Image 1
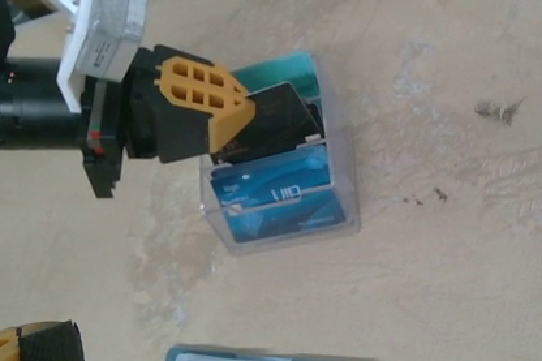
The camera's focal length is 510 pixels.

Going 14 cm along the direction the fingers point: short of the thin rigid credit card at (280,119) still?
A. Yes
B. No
A
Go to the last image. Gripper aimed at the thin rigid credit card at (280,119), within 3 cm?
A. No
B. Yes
A
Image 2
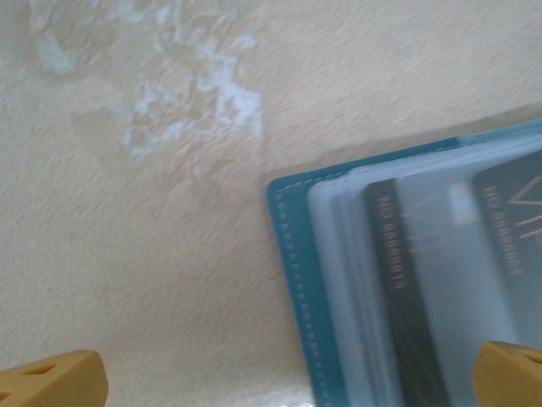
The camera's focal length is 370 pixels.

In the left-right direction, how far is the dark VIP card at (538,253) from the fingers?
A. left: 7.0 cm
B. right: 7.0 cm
B
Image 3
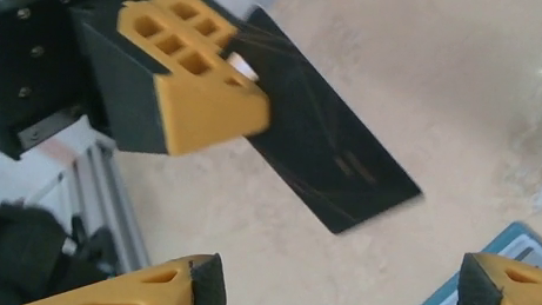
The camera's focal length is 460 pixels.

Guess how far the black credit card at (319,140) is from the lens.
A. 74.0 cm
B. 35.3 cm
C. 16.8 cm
C
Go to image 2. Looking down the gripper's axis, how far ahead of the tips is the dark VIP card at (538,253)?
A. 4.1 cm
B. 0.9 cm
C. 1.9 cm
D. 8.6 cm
C
